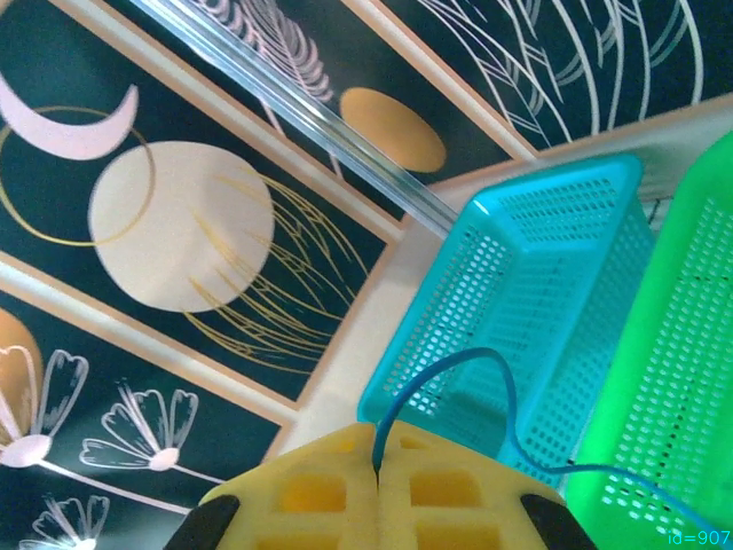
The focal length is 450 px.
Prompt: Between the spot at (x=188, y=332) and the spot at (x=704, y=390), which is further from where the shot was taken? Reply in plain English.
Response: The farther one is the spot at (x=188, y=332).

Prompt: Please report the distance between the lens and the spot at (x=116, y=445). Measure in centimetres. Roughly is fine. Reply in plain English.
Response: I'd estimate 63 centimetres.

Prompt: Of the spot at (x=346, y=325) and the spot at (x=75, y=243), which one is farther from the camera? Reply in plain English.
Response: That's the spot at (x=346, y=325).

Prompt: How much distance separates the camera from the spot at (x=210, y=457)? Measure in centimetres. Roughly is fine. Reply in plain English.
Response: Somewhere near 68 centimetres.

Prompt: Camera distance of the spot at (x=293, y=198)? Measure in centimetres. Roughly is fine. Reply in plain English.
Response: Around 72 centimetres.

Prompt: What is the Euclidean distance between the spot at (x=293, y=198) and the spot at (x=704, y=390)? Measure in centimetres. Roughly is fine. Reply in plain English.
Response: Somewhere around 58 centimetres.

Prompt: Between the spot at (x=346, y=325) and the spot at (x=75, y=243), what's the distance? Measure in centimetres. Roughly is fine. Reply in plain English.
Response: Just about 41 centimetres.

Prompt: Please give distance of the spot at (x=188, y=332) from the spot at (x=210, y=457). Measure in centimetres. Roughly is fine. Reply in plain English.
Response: Somewhere around 19 centimetres.

